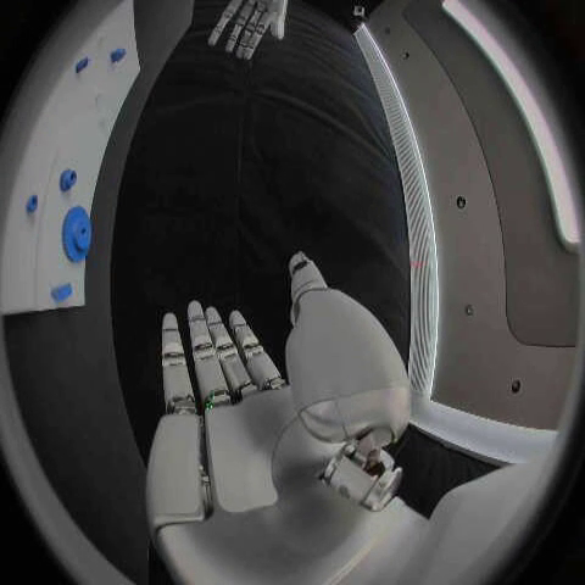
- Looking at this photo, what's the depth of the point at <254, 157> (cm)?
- 59.3 cm.
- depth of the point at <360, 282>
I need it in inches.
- 32.0 in.
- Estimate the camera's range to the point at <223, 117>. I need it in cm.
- 53.3 cm.
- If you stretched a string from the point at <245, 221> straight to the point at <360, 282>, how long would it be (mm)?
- 605 mm.
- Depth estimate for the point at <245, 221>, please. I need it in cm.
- 58.6 cm.
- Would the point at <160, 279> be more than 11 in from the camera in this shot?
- Yes.
